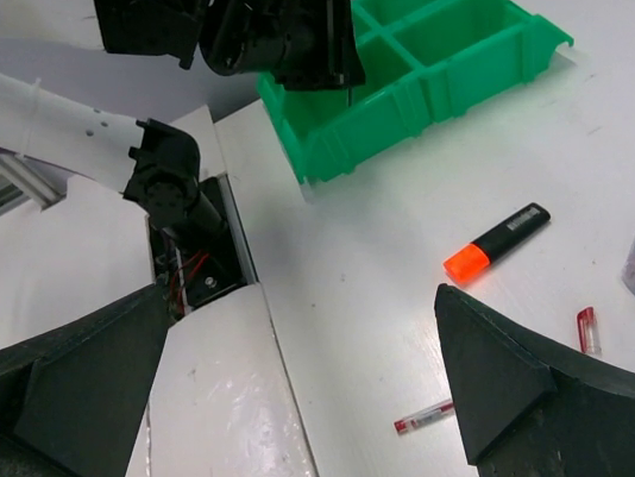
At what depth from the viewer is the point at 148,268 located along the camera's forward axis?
23.01 inches

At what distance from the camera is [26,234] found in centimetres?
73.7

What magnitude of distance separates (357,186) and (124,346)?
445 millimetres

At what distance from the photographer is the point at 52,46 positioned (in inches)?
25.42

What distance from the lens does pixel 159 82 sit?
72.5 centimetres

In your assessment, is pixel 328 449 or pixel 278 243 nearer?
pixel 328 449

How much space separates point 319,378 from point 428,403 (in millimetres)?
98

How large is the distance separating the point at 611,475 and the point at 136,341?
107 millimetres

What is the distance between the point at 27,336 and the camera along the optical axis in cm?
59.0

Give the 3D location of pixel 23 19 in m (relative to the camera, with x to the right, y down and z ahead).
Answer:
(-0.218, -0.162, 0.340)

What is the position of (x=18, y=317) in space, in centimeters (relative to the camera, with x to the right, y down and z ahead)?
(-40.1, 10.5, 62.0)

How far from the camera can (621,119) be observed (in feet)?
1.525

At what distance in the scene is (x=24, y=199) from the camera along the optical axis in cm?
81.6

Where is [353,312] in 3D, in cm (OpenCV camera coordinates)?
(3.4, 7.0, 44.2)

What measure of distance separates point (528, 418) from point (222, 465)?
1.211 ft

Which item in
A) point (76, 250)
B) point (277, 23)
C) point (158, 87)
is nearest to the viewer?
point (277, 23)

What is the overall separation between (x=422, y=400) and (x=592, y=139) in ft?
1.023

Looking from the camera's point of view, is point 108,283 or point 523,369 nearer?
point 523,369

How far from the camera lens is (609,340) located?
0.347 metres

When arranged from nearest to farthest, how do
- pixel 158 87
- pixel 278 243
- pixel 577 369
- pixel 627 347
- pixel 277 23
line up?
pixel 577 369 → pixel 627 347 → pixel 277 23 → pixel 278 243 → pixel 158 87

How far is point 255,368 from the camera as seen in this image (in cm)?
44.1

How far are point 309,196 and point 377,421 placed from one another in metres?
0.278

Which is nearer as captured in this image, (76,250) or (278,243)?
(278,243)
